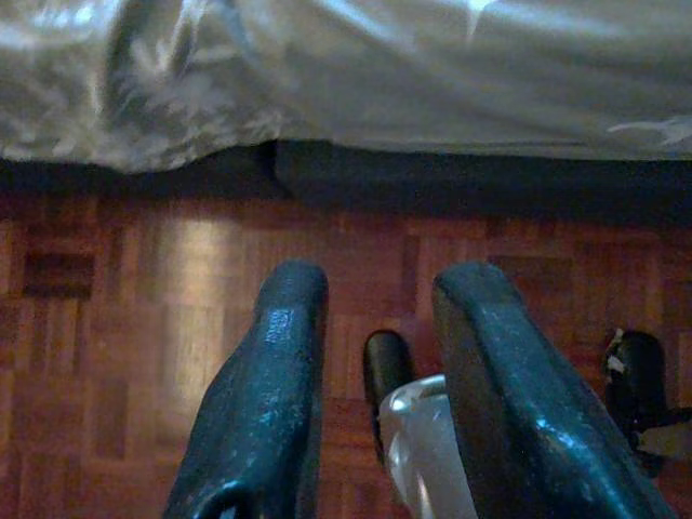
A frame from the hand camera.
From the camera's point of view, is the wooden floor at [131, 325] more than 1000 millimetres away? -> nope
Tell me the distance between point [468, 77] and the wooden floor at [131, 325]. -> 645 millimetres
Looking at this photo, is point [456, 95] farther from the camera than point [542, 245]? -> nope
